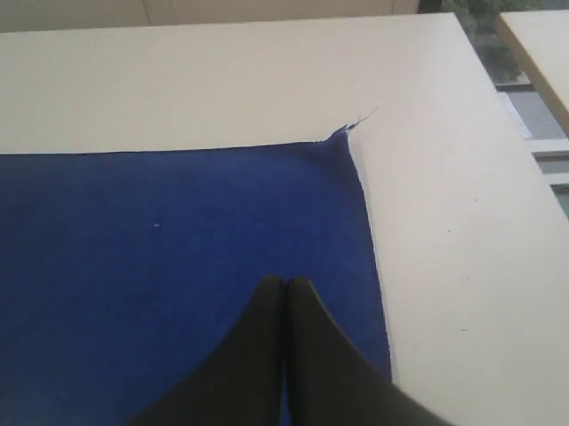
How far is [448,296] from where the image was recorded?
36.9 centimetres

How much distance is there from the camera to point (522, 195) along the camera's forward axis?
434mm

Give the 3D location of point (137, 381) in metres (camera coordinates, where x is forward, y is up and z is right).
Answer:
(0.333, -0.141, -0.110)

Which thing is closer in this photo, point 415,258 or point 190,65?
point 415,258

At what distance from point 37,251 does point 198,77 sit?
288 millimetres

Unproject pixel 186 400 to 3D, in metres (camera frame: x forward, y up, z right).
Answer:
(0.063, -0.030, -0.014)

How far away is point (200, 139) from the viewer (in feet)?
1.64

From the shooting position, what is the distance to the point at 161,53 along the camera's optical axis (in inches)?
24.10

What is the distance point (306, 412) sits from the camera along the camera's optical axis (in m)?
0.06

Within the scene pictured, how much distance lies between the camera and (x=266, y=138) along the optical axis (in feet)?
1.63

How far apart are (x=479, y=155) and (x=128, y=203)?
0.37 m

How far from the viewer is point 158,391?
0.33 m

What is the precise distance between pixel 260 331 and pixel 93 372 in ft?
1.01

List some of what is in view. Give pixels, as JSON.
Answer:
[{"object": "frayed thread", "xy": [355, 122]}]

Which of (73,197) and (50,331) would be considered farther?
(73,197)

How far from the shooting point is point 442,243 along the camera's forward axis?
0.40 meters

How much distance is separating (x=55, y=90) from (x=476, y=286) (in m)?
0.54

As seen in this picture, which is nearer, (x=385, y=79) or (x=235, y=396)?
(x=235, y=396)
